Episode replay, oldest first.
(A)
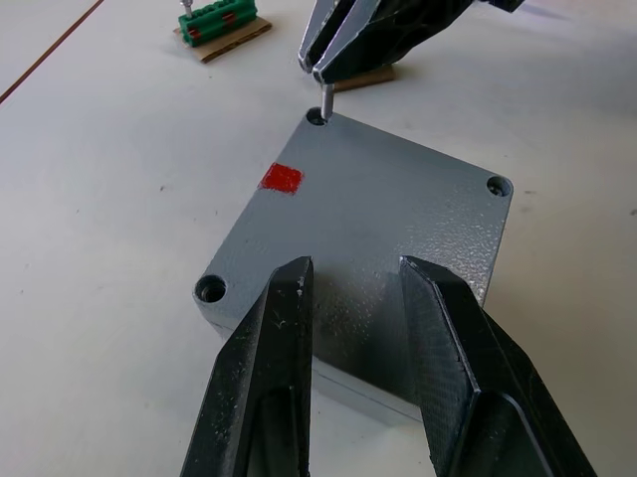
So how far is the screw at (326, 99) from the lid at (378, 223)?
Estimated: 45 mm.
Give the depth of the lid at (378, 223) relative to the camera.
The camera is 114 mm from the lid at (378, 223).
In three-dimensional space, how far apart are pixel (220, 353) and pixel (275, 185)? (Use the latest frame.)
About 62 mm, straight-line.
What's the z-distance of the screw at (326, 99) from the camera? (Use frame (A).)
The camera is 126 mm from the screw at (326, 99).
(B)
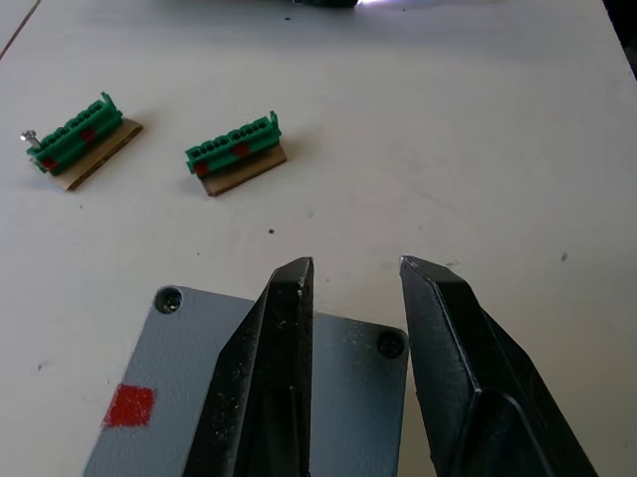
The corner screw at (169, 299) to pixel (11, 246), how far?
It comes to 123 mm.
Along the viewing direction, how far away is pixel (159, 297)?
Close to 110 mm.
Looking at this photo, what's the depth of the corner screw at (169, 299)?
Looks like 111 mm.
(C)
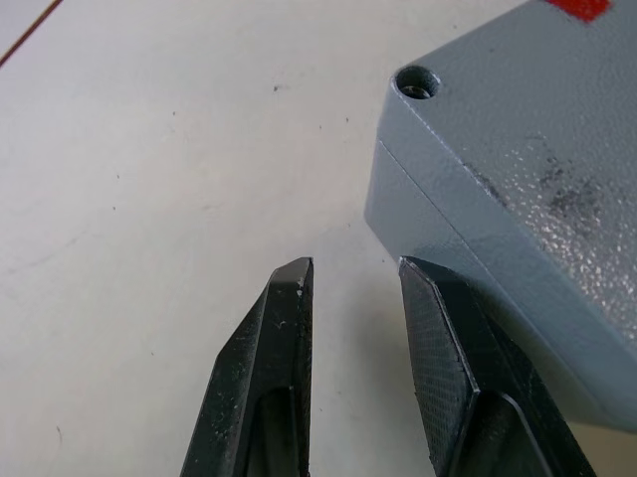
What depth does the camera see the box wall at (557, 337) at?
The box wall at (557, 337) sits about 68 mm away.
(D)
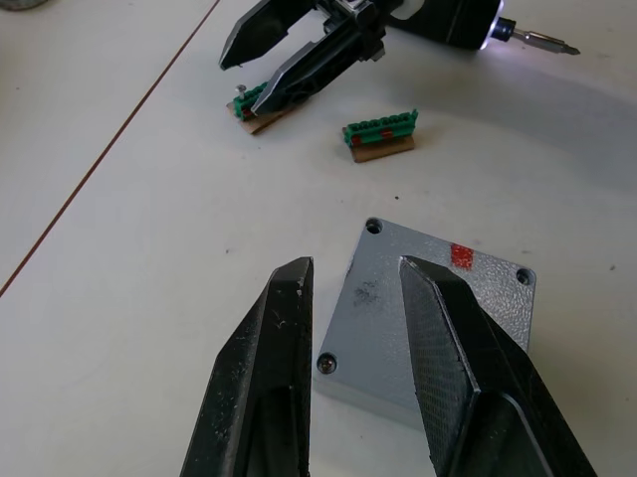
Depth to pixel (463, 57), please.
It's 309 mm away.
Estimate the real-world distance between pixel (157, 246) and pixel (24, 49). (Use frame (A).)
The distance is about 155 mm.
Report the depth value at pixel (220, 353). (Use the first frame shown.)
Its depth is about 67 mm.
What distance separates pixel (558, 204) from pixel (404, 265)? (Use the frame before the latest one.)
They're about 38 mm apart.
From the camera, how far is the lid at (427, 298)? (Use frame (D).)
Estimated at 79 mm.
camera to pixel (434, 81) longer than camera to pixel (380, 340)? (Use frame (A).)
yes
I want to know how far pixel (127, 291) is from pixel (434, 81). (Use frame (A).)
My estimate is 196 mm.
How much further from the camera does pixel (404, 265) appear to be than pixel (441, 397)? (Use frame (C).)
My estimate is 28 mm.
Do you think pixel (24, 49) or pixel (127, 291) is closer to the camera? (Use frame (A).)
Pixel (127, 291) is closest.
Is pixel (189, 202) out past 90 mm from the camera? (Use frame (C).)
yes
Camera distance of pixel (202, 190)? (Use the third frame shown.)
Close to 126 mm.
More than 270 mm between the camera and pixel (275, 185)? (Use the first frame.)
no
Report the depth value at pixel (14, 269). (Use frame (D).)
Close to 210 mm.
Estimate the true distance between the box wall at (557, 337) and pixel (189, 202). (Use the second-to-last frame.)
It's about 105 mm.
